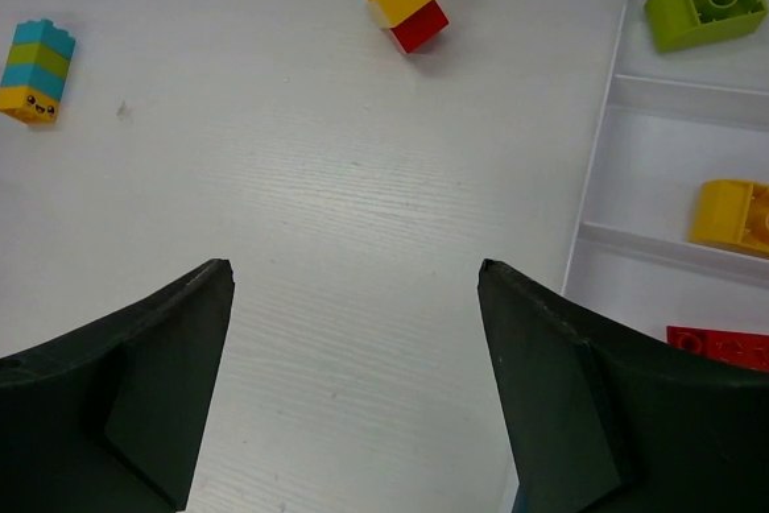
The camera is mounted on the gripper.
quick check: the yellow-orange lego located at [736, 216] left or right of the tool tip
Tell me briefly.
My answer: right.
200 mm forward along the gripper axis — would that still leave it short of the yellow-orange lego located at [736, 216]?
No
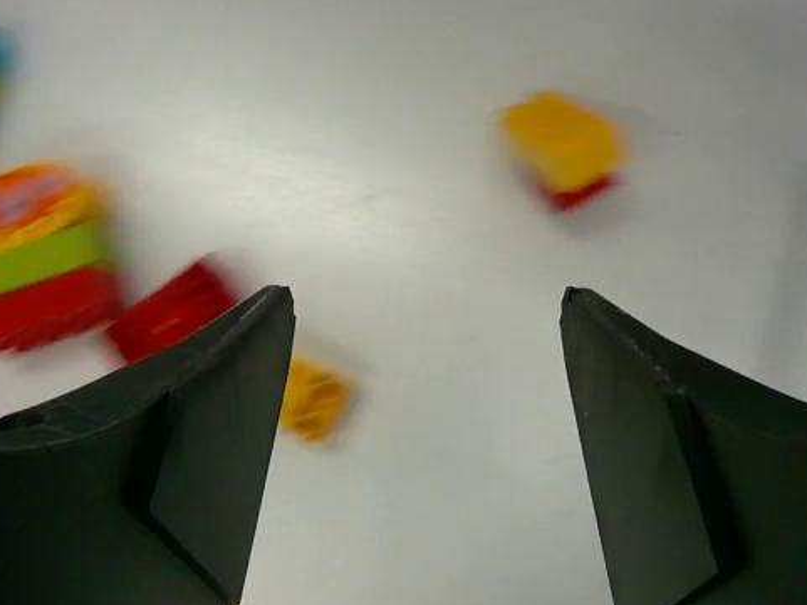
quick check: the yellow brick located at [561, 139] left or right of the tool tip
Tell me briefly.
My answer: right.
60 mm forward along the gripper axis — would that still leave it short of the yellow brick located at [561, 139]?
Yes
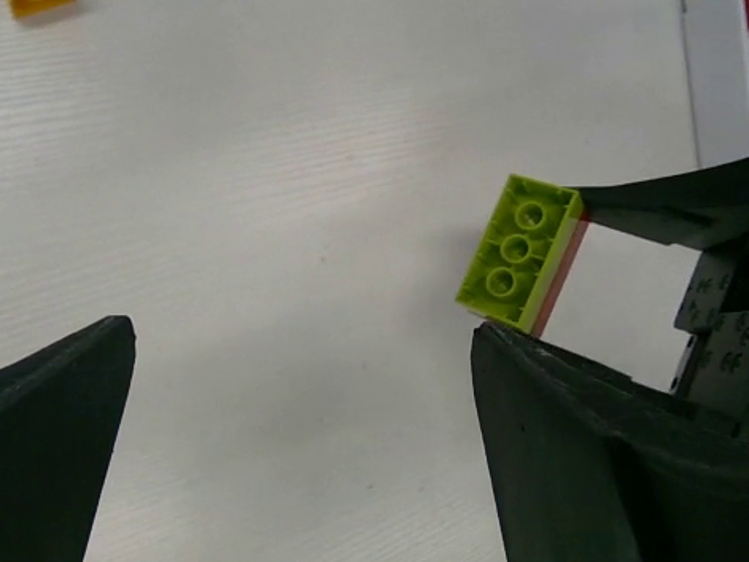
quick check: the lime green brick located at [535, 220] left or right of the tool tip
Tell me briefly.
My answer: right.
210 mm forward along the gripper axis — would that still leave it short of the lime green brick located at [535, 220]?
No
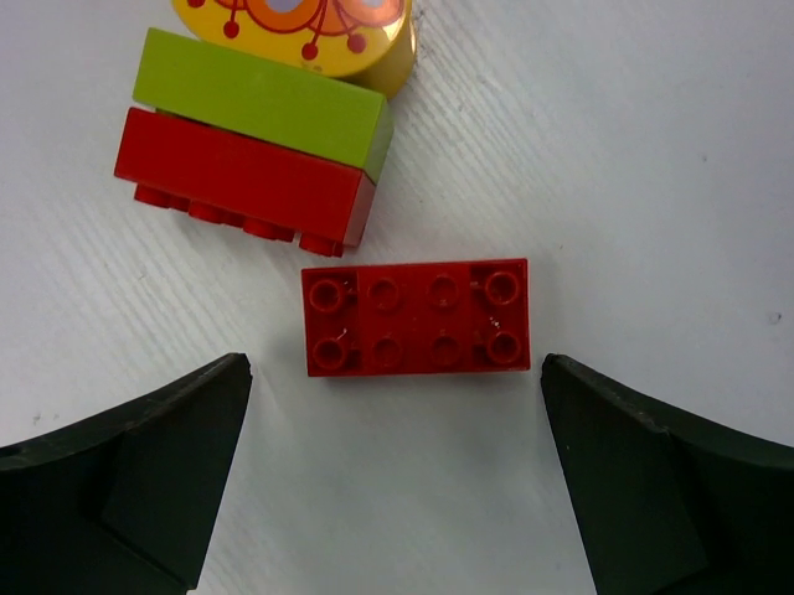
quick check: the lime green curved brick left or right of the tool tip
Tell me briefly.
My answer: left.
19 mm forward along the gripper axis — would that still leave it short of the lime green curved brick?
Yes
